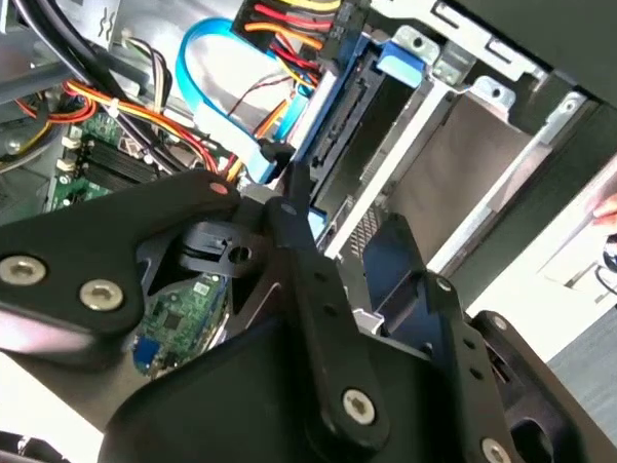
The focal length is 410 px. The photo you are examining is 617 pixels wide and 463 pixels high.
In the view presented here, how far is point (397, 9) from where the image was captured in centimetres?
13.0

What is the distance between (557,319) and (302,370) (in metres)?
0.431

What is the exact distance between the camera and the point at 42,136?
30.7 centimetres

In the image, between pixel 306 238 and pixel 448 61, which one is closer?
pixel 306 238

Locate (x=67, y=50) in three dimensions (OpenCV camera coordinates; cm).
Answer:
(-11.8, -8.9, 19.9)

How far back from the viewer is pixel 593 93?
5.34 inches

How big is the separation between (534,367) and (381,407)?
5.9 cm

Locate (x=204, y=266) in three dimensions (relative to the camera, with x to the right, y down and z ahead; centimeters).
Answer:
(-2.7, 0.9, 10.5)

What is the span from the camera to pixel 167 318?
1.332ft

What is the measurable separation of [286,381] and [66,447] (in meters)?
0.035

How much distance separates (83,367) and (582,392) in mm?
2156

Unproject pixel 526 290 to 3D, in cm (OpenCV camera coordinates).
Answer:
(21.3, 5.7, 39.2)

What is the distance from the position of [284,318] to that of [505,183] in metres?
0.119

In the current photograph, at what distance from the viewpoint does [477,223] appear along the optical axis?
0.556 ft

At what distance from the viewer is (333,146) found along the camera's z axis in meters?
0.171

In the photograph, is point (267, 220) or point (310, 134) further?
point (310, 134)

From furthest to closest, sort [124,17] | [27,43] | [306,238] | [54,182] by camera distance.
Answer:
[54,182]
[124,17]
[27,43]
[306,238]

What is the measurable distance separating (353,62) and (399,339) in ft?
0.345

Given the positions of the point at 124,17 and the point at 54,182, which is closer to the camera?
the point at 124,17

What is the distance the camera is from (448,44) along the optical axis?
14.6cm

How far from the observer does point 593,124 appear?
0.141 m

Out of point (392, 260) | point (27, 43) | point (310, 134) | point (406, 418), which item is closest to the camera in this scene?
point (406, 418)

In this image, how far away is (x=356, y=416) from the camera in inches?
2.46
